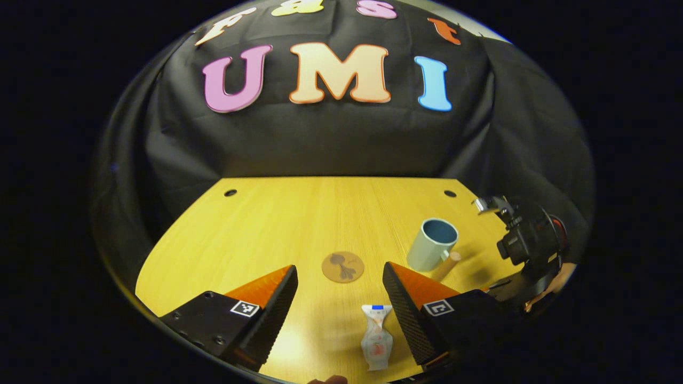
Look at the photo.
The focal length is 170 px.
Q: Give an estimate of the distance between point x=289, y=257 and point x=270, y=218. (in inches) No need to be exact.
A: My estimate is 6in.
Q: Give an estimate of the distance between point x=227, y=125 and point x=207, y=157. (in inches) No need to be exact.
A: My estimate is 7in.
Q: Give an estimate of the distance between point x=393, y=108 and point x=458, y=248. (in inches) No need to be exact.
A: My estimate is 22in.
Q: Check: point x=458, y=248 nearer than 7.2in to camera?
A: No.
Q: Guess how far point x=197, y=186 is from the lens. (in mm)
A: Approximately 556mm.
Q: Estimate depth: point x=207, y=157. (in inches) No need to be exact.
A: About 21in from the camera.
